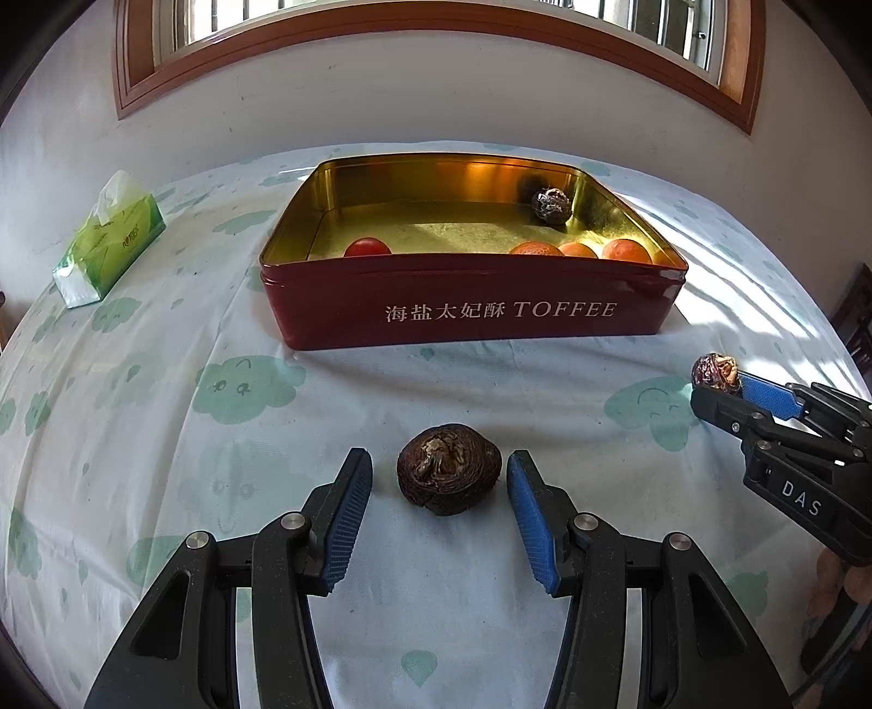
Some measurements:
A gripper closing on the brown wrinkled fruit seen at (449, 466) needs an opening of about 3.2 centimetres.
